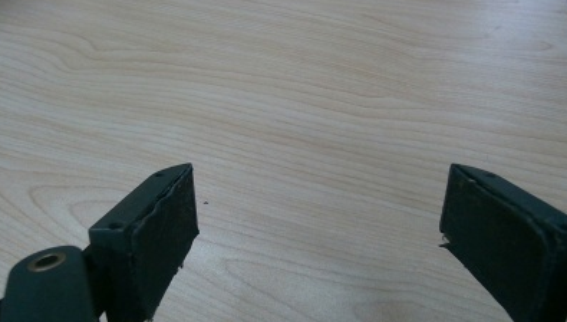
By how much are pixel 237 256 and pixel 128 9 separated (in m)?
0.256

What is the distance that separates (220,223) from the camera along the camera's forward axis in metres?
0.152

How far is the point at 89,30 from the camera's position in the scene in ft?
0.860

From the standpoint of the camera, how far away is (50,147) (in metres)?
0.186

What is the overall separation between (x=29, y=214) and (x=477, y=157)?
0.237m

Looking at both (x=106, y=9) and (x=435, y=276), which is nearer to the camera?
(x=435, y=276)

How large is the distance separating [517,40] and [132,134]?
280 millimetres

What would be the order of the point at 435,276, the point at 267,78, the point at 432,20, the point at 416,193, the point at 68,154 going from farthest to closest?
the point at 432,20 → the point at 267,78 → the point at 68,154 → the point at 416,193 → the point at 435,276

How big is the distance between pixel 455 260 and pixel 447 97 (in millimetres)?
108

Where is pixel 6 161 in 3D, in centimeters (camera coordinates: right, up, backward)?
(-15.9, 0.0, -18.1)

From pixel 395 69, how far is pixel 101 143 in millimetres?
195

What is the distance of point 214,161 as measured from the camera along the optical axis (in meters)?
0.175

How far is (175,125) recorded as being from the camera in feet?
0.631

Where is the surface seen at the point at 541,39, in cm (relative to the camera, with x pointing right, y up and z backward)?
(19.5, 9.1, -22.8)

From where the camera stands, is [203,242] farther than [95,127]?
No

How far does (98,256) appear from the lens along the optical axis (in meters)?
0.062

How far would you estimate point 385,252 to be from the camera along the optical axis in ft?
0.460

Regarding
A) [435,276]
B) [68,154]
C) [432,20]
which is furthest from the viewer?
[432,20]

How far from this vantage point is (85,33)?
0.259m

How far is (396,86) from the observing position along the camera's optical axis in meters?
0.204

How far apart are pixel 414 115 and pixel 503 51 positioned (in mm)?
102

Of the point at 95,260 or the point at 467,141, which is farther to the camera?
the point at 467,141

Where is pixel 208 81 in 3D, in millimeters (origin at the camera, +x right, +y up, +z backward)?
(-51, 55, -216)
